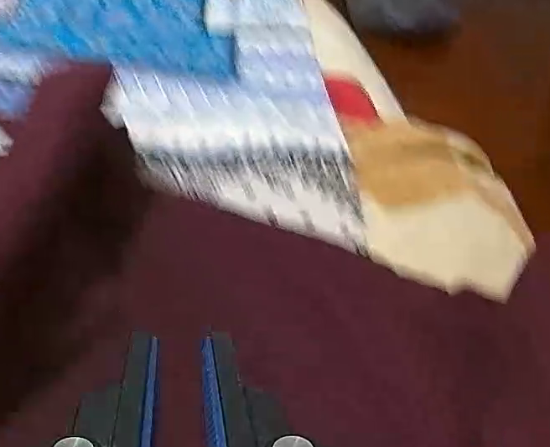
Q1. The spot at pixel (33, 366) — depth? (in centimeters)
A1. approx. 22.2 cm

Q2. Depth order question: does the spot at pixel (465, 411) come after the spot at pixel (94, 27) going away from the camera? Answer yes or no.
A2. no

Q3. Which is at a greater distance from the camera, the spot at pixel (492, 129) or the spot at pixel (184, 376)?
A3. the spot at pixel (492, 129)

